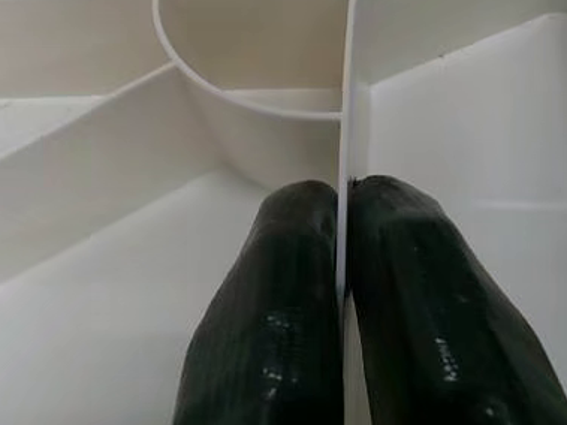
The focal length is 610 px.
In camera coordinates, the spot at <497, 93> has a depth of 0.12 metres.
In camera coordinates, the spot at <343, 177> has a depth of 0.10 metres.
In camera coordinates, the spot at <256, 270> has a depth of 0.07 metres.
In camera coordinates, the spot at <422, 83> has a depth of 0.13 metres.
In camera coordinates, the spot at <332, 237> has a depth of 0.08 metres.
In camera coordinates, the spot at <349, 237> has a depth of 0.08 metres.
